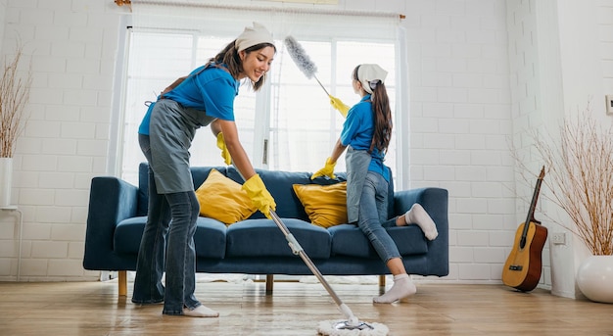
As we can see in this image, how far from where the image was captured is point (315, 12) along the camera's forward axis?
393 cm

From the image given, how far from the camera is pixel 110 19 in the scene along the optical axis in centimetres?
375

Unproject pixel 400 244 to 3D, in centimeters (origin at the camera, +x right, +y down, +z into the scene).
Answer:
(54, 43, 268)

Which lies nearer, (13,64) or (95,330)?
(95,330)

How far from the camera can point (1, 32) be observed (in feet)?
11.8

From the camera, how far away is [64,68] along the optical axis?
3646 mm

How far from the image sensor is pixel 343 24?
3.96m

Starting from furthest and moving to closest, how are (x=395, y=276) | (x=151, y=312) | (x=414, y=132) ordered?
(x=414, y=132)
(x=395, y=276)
(x=151, y=312)

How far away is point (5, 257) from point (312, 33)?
9.53ft

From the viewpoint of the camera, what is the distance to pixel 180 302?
1920mm

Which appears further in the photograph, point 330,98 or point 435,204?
point 330,98

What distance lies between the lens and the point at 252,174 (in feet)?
6.22

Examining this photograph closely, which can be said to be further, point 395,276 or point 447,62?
point 447,62

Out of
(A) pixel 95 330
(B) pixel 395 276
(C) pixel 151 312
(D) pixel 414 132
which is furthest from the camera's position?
(D) pixel 414 132

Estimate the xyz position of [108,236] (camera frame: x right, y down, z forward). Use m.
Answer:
(-1.05, 0.36, 2.50)

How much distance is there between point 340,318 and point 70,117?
109 inches

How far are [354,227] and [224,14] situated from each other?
2176 millimetres

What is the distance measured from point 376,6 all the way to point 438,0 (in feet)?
1.76

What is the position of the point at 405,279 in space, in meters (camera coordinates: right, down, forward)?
(0.52, 0.58, 2.46)

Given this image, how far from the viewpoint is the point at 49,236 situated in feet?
11.4

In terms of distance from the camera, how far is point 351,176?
282 centimetres

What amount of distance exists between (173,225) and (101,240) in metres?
0.78

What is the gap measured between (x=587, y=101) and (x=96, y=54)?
11.6 feet
